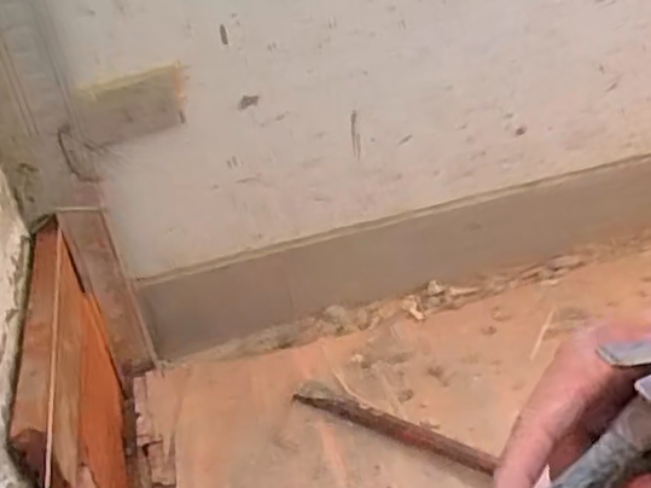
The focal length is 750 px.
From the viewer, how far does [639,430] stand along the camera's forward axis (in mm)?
302

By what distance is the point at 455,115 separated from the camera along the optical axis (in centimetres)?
64.0

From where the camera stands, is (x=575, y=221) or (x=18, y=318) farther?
(x=575, y=221)

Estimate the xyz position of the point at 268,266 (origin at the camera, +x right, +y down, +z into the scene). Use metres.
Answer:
(-0.051, 0.020, 0.674)

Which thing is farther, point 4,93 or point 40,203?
point 40,203

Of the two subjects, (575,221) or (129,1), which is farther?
(575,221)

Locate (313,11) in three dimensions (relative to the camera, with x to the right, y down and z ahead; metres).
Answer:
(-0.009, -0.170, 0.549)

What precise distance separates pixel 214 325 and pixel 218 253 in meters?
0.078

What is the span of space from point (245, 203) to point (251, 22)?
156mm

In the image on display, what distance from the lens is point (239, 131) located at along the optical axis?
591mm

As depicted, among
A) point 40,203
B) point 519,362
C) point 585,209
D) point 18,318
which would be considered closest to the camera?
point 18,318

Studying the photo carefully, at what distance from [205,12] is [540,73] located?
0.942ft

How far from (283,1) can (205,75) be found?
0.255ft

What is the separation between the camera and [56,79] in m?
0.505

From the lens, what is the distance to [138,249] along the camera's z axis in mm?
615

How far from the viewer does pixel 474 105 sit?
2.099 ft

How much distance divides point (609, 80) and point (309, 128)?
0.885 ft

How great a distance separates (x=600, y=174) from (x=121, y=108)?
447mm

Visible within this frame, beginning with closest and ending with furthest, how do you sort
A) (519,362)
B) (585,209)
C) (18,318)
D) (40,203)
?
(18,318) < (40,203) < (519,362) < (585,209)

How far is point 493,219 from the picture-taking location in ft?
2.345

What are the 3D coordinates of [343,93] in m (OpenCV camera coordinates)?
(0.014, -0.120, 0.598)

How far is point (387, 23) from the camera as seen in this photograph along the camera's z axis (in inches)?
22.40

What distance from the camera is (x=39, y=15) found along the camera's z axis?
48.0 centimetres
